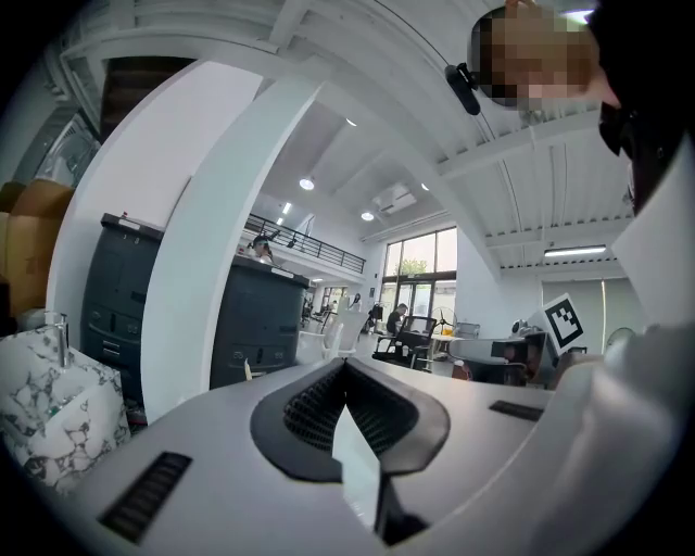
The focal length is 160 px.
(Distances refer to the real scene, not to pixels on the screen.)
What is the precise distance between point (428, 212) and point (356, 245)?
3406 millimetres

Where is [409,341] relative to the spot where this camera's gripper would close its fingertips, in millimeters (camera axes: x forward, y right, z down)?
(1728, 777, 725)

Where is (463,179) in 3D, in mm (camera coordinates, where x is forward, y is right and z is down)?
(1552, 1422, -1182)

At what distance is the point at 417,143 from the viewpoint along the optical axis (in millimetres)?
1216

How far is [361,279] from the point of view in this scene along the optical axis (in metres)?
7.441

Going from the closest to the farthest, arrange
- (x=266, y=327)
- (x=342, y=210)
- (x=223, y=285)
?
(x=223, y=285)
(x=266, y=327)
(x=342, y=210)

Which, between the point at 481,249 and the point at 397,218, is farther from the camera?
the point at 397,218

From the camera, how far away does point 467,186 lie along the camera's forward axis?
1611 mm

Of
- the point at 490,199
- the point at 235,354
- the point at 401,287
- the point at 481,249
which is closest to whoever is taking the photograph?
the point at 235,354

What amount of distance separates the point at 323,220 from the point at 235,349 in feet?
21.308

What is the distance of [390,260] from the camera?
6990 mm

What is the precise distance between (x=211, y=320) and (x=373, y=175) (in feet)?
19.797

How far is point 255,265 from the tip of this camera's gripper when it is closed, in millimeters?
739

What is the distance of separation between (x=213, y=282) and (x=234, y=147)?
47.9 cm

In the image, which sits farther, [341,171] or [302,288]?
[341,171]

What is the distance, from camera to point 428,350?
5.353 feet

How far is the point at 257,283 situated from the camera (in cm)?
74.6

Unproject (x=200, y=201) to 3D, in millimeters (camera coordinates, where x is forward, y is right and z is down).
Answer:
(375, -440, -232)

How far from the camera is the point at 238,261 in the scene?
2.189ft

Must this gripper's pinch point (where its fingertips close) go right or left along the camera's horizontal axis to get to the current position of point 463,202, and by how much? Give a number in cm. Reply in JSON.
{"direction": "right", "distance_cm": 152.3}

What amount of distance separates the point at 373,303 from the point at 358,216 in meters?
3.928

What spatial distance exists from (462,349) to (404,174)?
5965 millimetres

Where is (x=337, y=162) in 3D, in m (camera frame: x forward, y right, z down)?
(4.834, -0.266, -3.870)

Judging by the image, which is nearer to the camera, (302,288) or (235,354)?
(235,354)

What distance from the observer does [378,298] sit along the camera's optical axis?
671.1 centimetres

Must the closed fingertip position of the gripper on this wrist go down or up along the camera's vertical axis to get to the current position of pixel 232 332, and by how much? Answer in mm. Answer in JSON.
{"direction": "down", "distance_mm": 205}

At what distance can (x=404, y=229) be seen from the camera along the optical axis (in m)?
6.165
